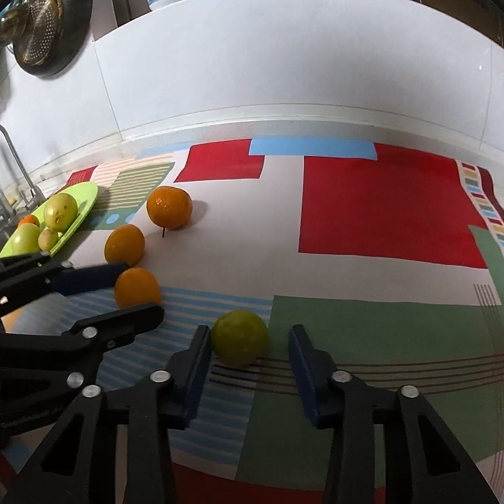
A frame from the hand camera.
Q: Which direction, left or right in the image, do you nudge the orange fruit at (x=135, y=286) to move it farther from the green fruit at (x=239, y=335)?
A: left
Q: Hauling the green fruit at (x=239, y=335) over to the orange fruit at (x=135, y=286), which side of the green fruit at (x=239, y=335) is the trailing side, right or left?
A: right
